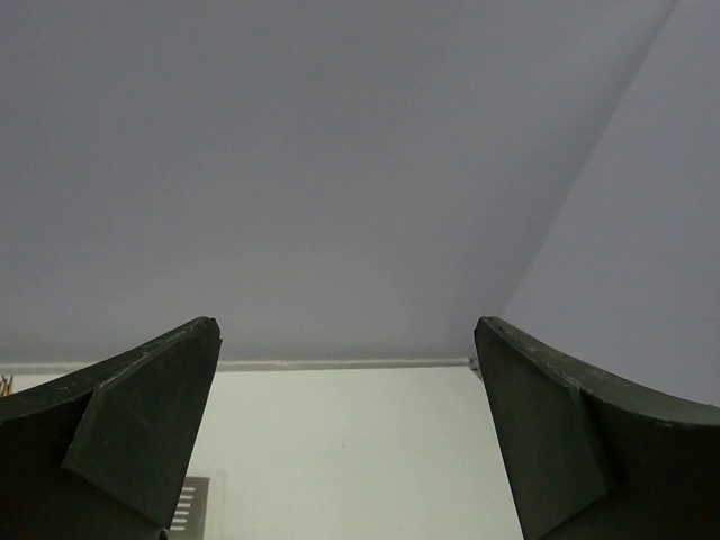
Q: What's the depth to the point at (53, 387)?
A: Its depth is about 3.4 inches.
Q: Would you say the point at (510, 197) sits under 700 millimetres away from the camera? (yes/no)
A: no
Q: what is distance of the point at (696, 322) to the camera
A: 29.8 inches.
